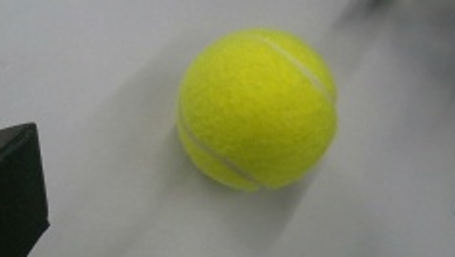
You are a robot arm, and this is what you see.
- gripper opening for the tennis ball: 59 millimeters
